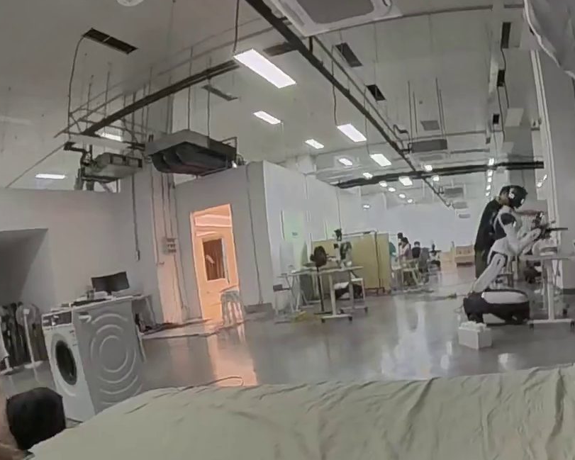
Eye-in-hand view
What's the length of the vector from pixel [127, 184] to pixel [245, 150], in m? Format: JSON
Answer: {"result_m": 2.514}
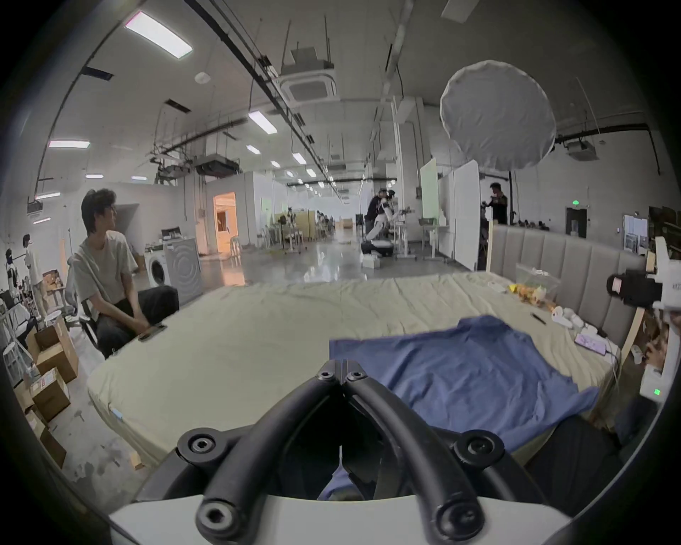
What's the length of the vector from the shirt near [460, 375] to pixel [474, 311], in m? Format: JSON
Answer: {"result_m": 0.424}
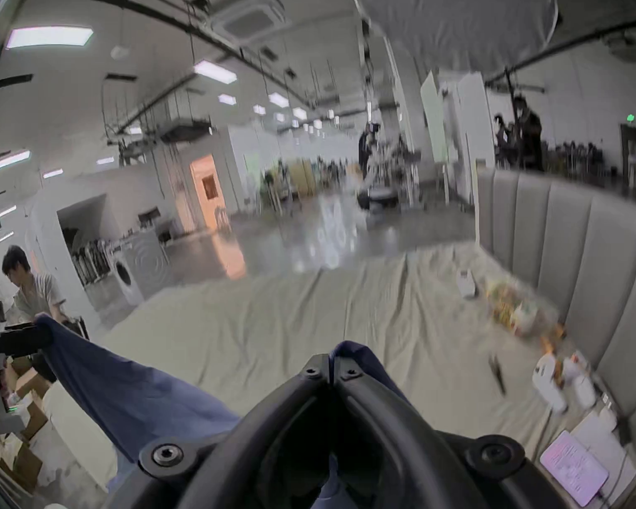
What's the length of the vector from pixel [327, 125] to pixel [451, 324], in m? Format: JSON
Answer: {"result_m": 7.155}
